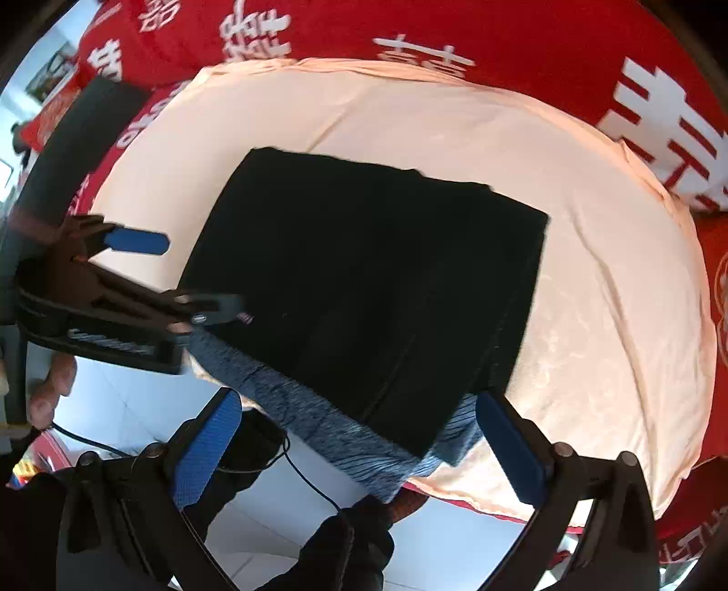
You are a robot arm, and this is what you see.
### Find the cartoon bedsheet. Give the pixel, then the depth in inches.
I can't see the cartoon bedsheet here.

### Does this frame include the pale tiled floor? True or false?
true

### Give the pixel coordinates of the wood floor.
I don't see a wood floor.

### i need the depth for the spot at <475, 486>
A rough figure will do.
7 inches

